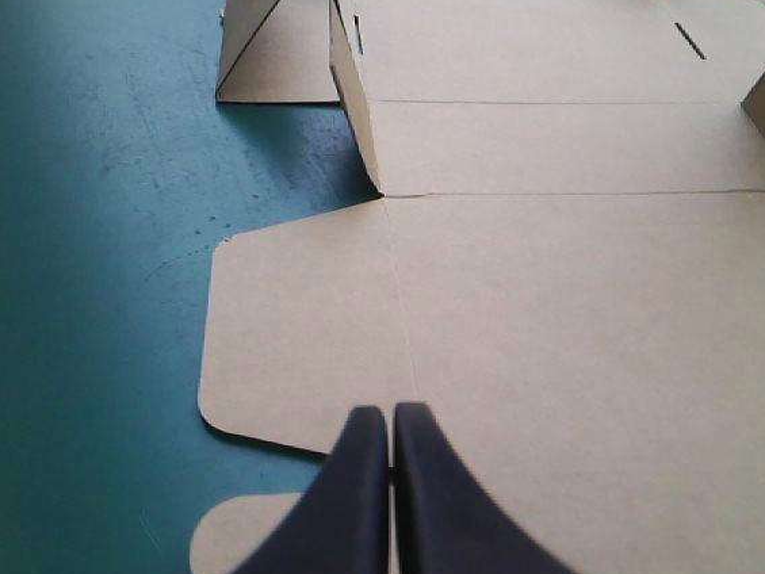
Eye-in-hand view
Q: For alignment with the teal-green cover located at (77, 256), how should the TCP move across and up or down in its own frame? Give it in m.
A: 0.163 left, 0.045 down
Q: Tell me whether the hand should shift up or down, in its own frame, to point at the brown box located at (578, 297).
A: down
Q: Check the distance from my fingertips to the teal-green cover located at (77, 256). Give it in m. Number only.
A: 0.296
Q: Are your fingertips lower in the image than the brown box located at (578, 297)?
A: yes
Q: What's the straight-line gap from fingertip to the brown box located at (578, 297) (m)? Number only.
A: 0.267
